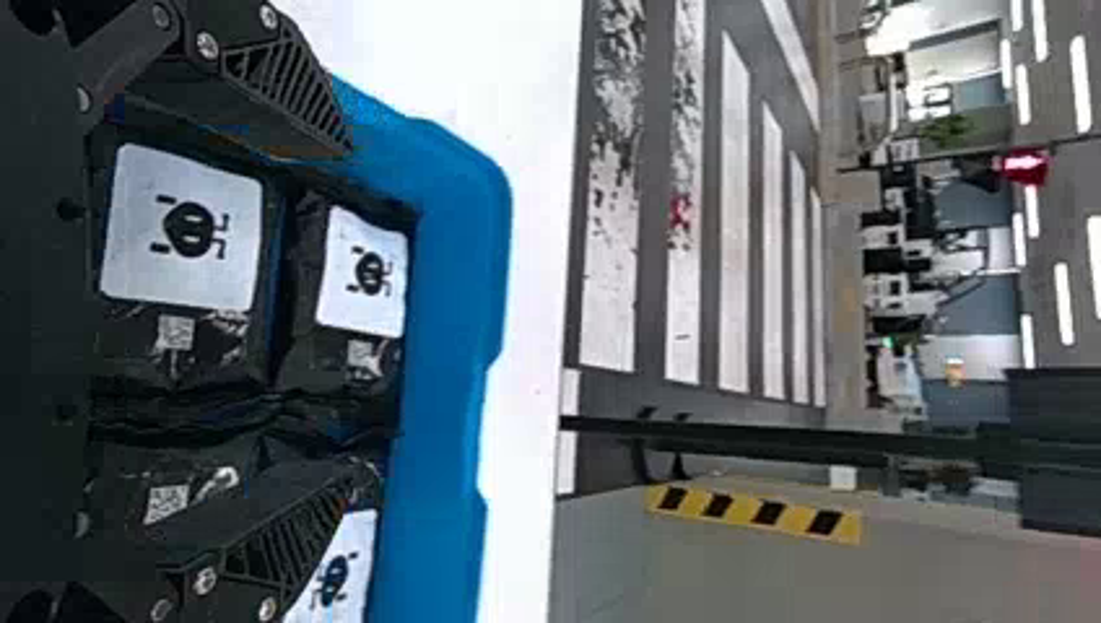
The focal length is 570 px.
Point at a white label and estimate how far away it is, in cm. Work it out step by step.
Pixel: (180, 258)
Edge pixels: (176, 303), (194, 161)
Size in pixels = √((194 - 176)² + (303 - 161)²) = 143 px
Real size ≈ 6.4 cm
Depth = focal length · real size / size in pixels = 570 · 6.4 / 143 = 25.5 cm
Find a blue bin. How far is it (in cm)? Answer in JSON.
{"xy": [411, 162], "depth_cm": 32.4}
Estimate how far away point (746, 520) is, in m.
2.115
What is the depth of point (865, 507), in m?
2.033
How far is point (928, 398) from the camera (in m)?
6.527
